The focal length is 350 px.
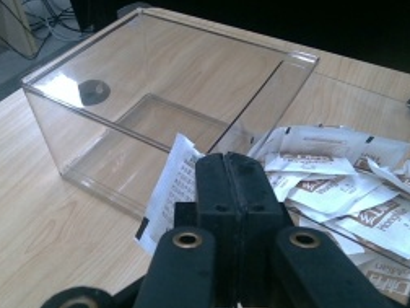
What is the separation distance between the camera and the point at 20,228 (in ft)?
0.979

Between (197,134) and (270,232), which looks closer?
(270,232)

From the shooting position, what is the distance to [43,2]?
1604 mm

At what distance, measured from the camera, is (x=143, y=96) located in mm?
422

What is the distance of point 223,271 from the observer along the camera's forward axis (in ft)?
0.264

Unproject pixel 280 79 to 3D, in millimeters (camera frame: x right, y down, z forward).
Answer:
(61, -60, 290)

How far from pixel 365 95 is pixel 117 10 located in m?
1.364

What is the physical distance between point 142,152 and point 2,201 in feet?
0.572

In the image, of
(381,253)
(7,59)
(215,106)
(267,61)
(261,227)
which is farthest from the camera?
(7,59)

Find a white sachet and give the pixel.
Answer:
(174, 180)

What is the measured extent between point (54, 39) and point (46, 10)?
230mm

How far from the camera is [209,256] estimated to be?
0.067 m

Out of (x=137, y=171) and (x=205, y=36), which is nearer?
(x=137, y=171)

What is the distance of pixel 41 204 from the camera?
316 mm

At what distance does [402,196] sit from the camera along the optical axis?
27.3 cm

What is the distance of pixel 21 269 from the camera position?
0.273 metres

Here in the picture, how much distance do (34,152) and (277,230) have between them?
34.4cm

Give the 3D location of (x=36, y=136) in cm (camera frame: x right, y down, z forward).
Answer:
(-18.7, -2.0, 38.1)
